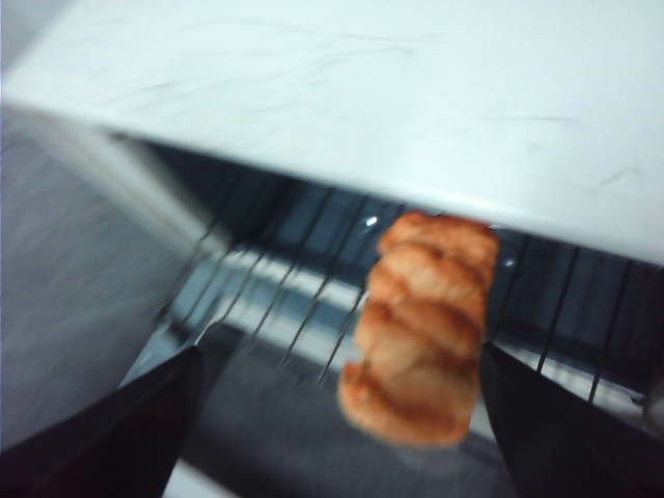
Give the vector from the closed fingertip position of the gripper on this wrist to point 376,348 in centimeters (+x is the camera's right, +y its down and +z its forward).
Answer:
(1.4, 1.2, 7.0)

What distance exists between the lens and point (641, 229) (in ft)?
0.33

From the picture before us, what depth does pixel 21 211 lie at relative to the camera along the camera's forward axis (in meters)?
0.48

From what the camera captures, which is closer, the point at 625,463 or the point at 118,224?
the point at 625,463

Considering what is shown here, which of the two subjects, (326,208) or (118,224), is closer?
(326,208)

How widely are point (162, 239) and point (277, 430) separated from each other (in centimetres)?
20.1

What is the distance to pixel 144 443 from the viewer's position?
0.09 m

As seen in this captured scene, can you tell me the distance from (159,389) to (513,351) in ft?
0.65

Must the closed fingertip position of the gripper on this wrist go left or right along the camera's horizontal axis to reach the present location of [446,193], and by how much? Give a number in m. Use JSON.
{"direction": "right", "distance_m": 0.026}

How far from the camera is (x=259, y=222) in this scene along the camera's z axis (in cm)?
34.6

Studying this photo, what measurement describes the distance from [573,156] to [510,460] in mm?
72

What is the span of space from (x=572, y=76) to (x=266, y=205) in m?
0.25

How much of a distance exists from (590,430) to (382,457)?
0.739ft

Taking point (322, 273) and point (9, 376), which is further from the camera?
point (9, 376)

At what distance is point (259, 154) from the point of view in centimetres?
14.4

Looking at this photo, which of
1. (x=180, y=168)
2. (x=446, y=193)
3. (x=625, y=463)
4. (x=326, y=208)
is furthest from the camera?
(x=326, y=208)

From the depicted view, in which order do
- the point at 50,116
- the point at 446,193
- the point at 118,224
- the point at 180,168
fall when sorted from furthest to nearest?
1. the point at 118,224
2. the point at 180,168
3. the point at 50,116
4. the point at 446,193

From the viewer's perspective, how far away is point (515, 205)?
11.2 centimetres

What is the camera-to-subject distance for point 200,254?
0.34 meters

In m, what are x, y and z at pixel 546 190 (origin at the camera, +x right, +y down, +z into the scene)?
(0.049, -0.014, 0.111)

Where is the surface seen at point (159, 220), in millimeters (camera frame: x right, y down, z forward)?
(-117, -17, 302)

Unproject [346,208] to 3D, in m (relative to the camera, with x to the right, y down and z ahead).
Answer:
(0.004, -0.030, 0.350)

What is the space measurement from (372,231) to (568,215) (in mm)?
231

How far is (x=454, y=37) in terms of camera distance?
0.14 metres

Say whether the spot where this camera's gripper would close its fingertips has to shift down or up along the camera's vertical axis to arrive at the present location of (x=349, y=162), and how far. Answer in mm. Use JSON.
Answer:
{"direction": "up", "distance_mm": 54}

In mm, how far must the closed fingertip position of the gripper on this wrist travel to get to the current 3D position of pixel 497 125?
74

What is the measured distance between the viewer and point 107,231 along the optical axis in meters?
0.43
